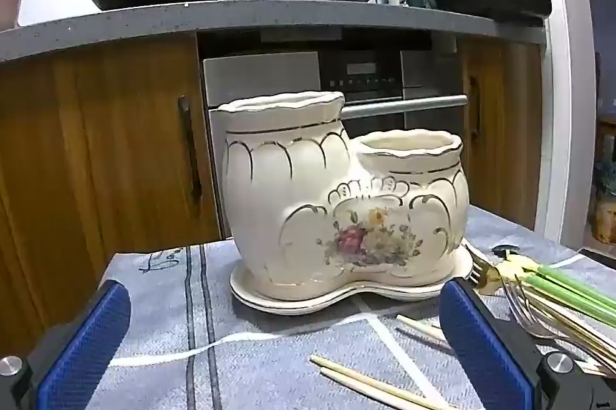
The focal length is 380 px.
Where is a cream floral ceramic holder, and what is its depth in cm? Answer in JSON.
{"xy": [332, 215], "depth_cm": 23.3}
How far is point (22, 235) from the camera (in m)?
0.475
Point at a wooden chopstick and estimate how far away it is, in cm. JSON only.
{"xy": [398, 407], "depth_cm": 17.3}
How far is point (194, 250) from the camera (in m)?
0.395
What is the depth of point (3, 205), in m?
0.455
